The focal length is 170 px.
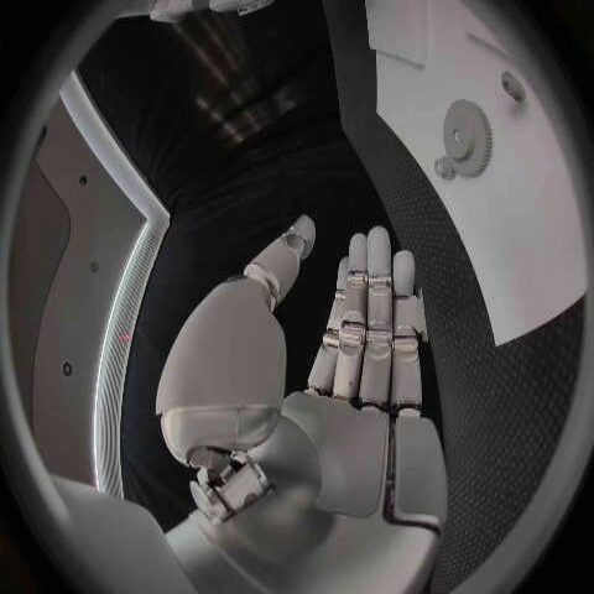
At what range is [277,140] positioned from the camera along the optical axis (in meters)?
1.257

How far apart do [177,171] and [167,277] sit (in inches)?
34.45

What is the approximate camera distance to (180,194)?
1490 mm

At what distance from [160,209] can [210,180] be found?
0.619m

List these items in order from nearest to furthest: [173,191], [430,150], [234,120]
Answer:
[430,150], [234,120], [173,191]

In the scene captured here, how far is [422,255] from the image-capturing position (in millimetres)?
241

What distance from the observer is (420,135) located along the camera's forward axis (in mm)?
156

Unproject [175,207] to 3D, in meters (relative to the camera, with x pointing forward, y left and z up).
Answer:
(1.544, 1.459, 0.841)

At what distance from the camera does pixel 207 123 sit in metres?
0.981

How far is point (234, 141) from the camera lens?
3.969 ft

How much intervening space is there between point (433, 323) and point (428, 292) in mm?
43

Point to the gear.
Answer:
(470, 135)

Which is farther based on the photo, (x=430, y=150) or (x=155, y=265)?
(x=155, y=265)

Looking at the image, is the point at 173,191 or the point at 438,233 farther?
the point at 173,191

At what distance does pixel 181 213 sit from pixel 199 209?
375 mm

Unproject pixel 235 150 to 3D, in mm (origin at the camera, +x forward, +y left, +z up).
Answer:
(1289, 602, 1104)

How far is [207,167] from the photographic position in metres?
1.355

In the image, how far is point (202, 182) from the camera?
1.473m
